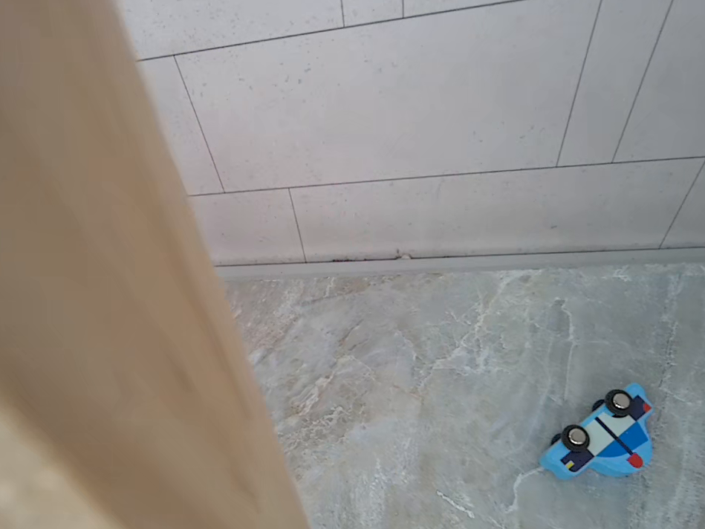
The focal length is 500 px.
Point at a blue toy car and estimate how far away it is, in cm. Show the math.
Location: (606, 444)
Endpoints: (566, 478), (651, 409)
Span in pixels = √((651 − 566)² + (478 − 409)²) = 109 px
Physical span ≈ 7.4 cm
Distance from the camera = focal length × physical span / span in pixels = 500 × 7.4 / 109 = 33.9 cm
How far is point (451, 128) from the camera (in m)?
0.374
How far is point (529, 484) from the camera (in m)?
0.345
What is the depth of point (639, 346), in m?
0.375
